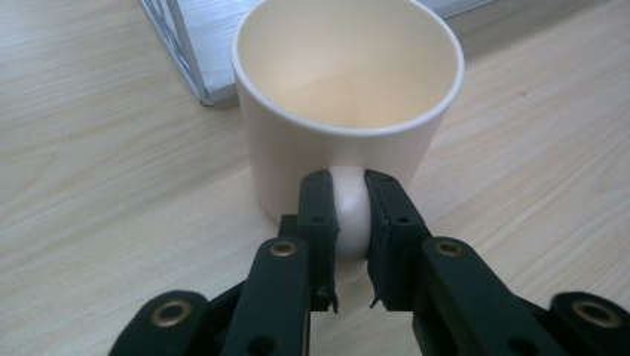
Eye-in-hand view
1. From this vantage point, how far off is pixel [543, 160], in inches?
8.1
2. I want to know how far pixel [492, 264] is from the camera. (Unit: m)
0.169
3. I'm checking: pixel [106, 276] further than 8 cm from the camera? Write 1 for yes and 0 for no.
1
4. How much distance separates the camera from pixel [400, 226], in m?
0.076
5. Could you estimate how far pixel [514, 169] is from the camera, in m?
0.202
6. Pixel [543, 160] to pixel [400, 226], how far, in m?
0.184
